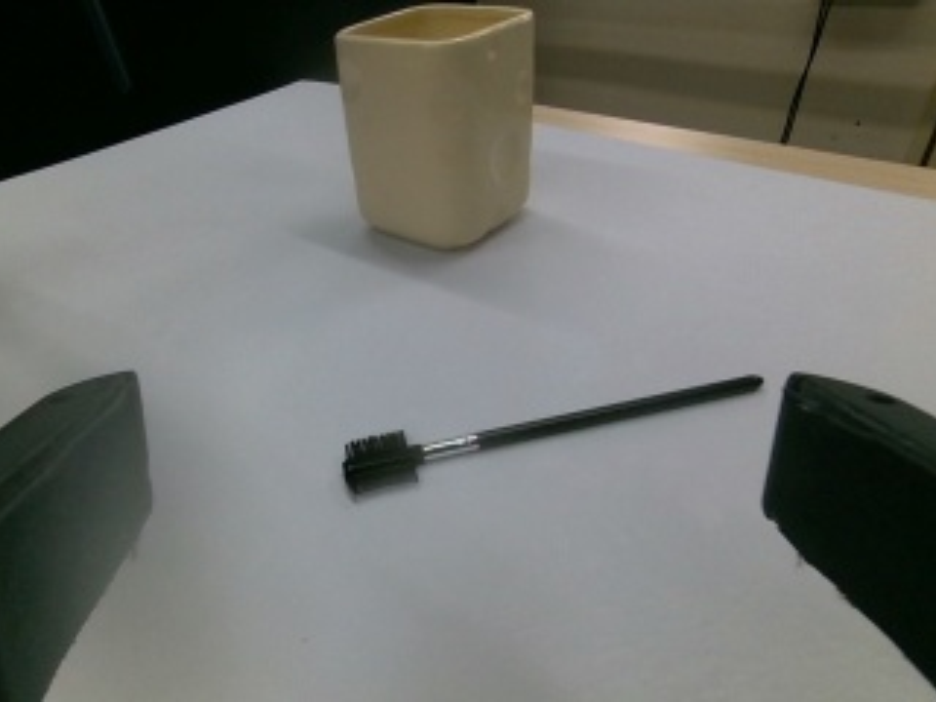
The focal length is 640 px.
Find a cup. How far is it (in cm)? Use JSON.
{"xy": [434, 62], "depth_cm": 28.7}
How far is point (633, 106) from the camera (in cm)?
147.5
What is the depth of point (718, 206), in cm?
36.3
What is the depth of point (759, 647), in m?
0.17
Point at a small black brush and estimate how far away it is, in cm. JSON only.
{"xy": [381, 460], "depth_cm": 22.7}
